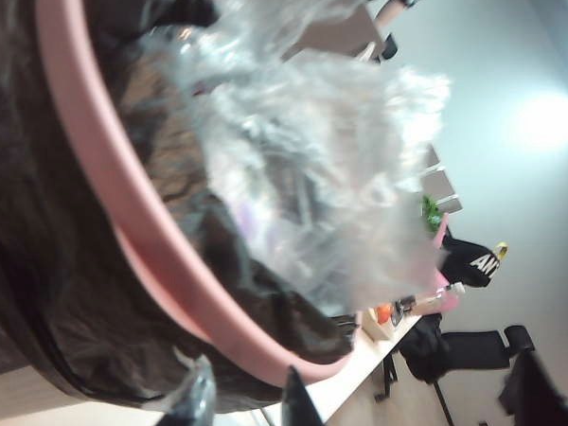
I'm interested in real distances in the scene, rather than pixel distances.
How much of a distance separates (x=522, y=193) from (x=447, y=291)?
142.42 inches

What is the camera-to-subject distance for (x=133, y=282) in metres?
0.137

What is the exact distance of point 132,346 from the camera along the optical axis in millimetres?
155

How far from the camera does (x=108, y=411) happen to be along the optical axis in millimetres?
395

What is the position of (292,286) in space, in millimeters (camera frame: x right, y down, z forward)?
(3, 31, 182)

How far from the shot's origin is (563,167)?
171.49 inches

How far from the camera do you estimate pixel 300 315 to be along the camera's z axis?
0.588ft

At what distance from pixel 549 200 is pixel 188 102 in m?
5.058

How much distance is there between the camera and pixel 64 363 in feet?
0.563

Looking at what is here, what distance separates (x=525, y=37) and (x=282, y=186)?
17.471 feet

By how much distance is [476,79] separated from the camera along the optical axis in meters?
4.632

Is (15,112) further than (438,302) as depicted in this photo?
No

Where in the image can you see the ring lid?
(141, 219)

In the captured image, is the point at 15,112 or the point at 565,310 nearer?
the point at 15,112

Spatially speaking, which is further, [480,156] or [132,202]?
[480,156]

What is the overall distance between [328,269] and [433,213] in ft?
4.996

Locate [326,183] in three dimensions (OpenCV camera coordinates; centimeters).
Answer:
(1.9, -1.3, 19.2)

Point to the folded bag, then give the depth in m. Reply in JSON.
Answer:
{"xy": [45, 266], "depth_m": 0.153}

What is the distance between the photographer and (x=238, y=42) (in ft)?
0.655
